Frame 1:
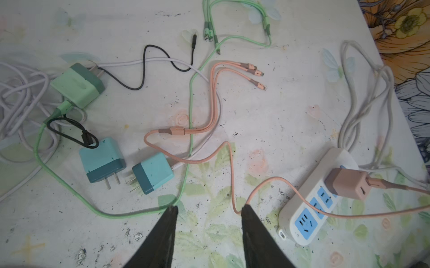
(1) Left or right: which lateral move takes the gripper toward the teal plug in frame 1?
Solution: left
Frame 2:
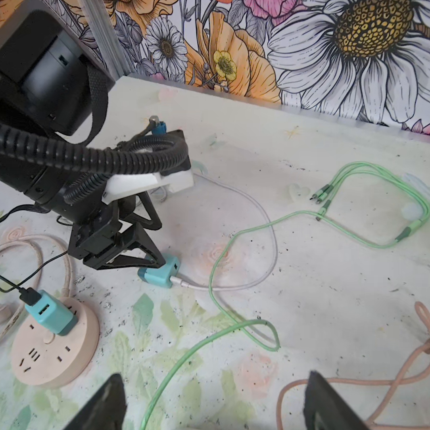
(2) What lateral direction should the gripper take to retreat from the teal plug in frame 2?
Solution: right
